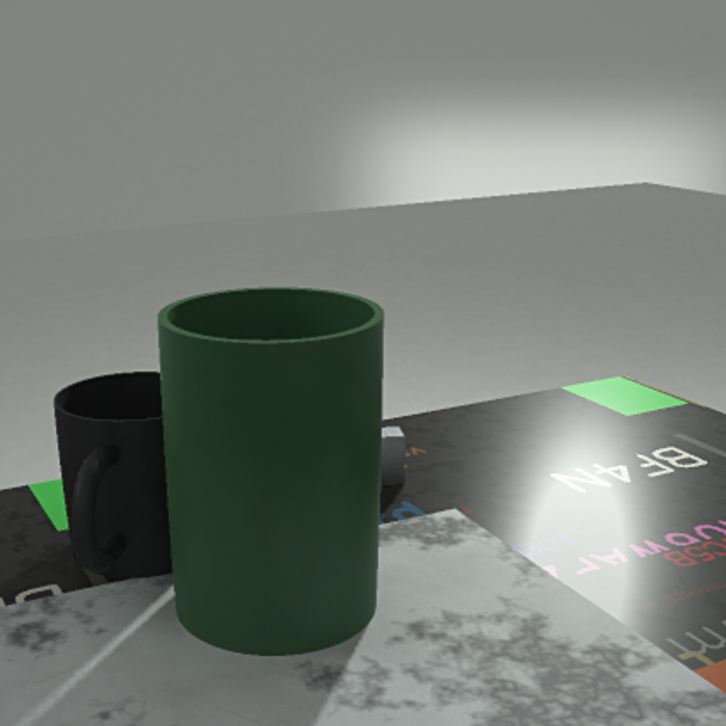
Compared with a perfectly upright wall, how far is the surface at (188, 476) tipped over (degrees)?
1
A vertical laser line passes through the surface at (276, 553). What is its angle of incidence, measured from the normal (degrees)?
89
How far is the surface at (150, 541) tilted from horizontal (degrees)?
87
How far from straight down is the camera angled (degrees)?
73
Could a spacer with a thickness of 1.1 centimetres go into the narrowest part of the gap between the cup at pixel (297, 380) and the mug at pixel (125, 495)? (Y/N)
N
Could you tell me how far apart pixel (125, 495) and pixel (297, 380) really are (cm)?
12.5
